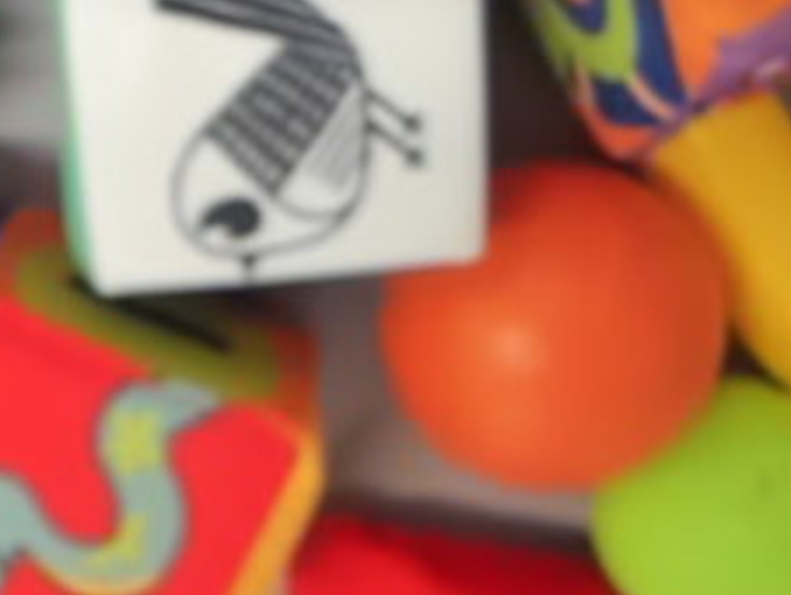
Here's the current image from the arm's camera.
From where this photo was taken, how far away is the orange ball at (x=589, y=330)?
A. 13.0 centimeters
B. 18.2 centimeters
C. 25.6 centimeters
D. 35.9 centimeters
D. 35.9 centimeters
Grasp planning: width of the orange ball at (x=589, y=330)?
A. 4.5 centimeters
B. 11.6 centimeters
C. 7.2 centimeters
C. 7.2 centimeters
